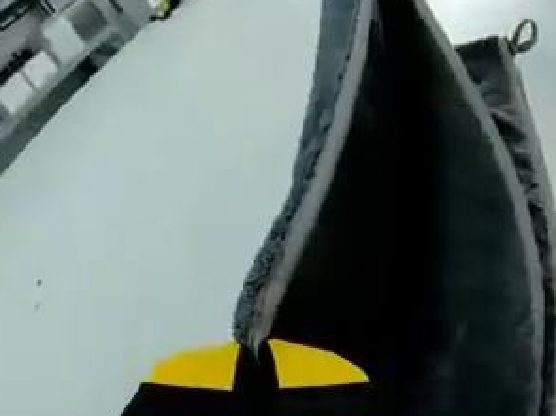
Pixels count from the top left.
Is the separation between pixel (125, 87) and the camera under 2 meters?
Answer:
Yes
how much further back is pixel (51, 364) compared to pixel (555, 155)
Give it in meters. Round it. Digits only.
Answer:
0.08
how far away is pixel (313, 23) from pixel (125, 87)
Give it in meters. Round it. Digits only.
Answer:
0.45
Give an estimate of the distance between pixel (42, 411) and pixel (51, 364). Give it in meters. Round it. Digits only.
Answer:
0.05
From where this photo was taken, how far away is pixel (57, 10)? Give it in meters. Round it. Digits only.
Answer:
2.37
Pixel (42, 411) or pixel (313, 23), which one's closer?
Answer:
pixel (42, 411)
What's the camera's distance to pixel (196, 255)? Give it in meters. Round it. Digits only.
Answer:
0.33
